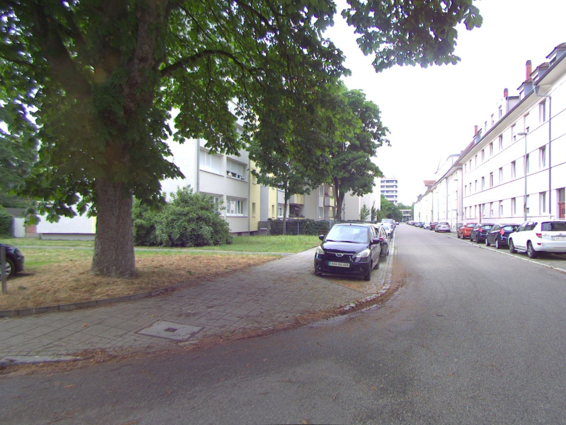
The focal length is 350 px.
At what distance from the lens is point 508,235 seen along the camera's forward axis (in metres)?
16.9

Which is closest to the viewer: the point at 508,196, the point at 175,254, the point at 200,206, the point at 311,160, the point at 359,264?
the point at 311,160

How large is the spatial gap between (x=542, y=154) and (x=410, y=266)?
1757cm

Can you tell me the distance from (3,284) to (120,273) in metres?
1.82

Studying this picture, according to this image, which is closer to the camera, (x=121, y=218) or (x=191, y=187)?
(x=121, y=218)

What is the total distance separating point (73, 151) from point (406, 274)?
28.5 feet

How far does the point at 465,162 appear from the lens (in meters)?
47.1

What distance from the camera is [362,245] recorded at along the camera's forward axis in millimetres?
9228

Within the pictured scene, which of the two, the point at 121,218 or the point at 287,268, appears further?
the point at 287,268

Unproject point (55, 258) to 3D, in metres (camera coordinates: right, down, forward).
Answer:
(-6.99, 1.36, 11.22)

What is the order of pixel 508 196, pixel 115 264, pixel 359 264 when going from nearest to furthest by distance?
pixel 115 264 < pixel 359 264 < pixel 508 196

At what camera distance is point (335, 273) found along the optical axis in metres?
9.72

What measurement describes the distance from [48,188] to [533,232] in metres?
16.9

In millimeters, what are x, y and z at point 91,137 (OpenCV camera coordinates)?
(-2899, -1089, 5520)

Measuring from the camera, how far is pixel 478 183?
39.8m

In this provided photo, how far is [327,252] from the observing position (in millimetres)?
9368

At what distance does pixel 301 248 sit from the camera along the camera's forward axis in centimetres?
1616

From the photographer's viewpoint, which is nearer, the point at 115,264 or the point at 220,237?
the point at 115,264

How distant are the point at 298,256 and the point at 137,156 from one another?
7746 mm

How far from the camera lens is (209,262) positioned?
10.2 m

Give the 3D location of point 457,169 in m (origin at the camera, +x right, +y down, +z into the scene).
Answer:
(29.00, -6.79, 56.12)

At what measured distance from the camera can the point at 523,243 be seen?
15.3m

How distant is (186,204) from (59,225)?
11.8 m
